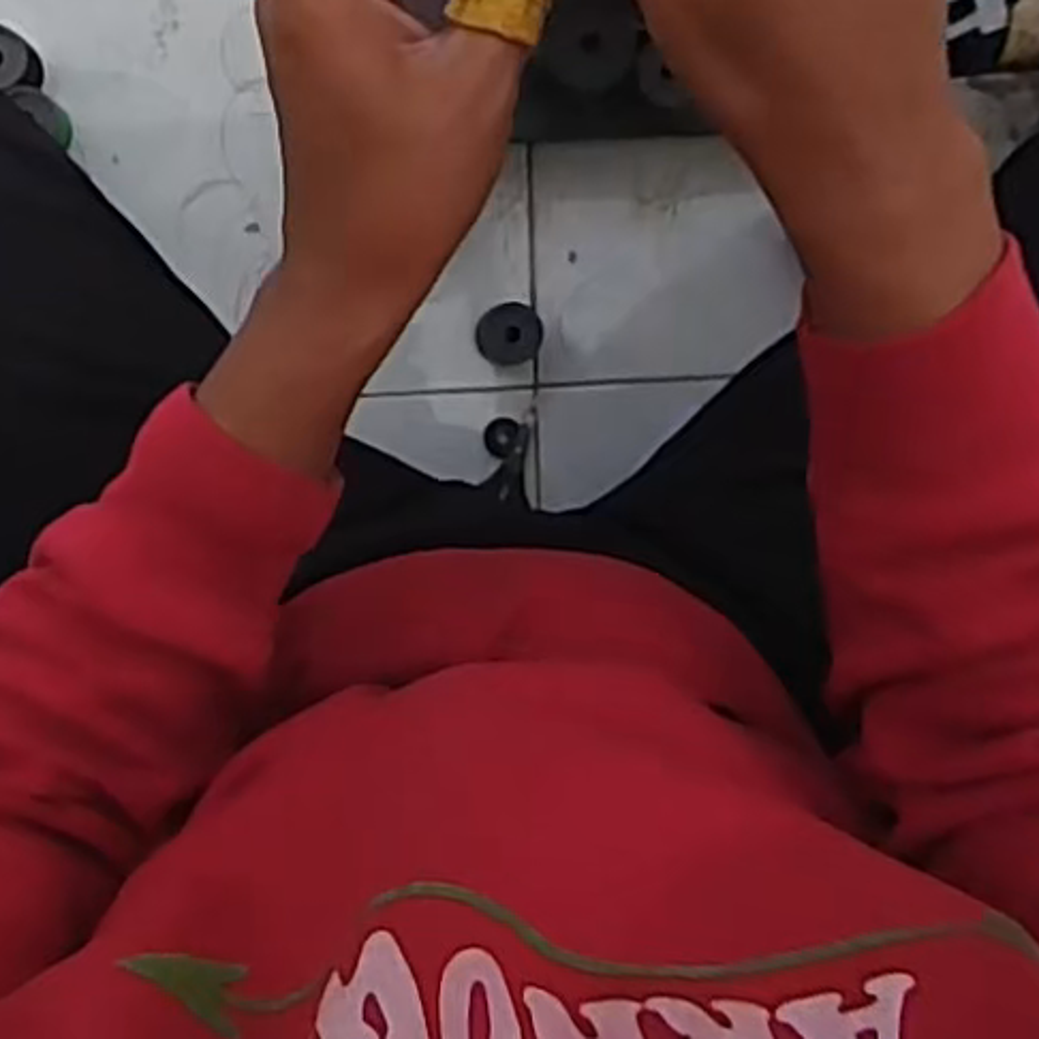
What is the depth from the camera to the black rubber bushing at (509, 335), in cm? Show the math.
Edges: (474, 335), (543, 335)
Actual size across the view ~ 5.1 cm
Size in pixels = 543 - 474 = 69 px
Focal length ~ 1260 px
Depth = focal length * actual size / size in pixels = 1260 * 5.1 / 69 = 93.1 cm
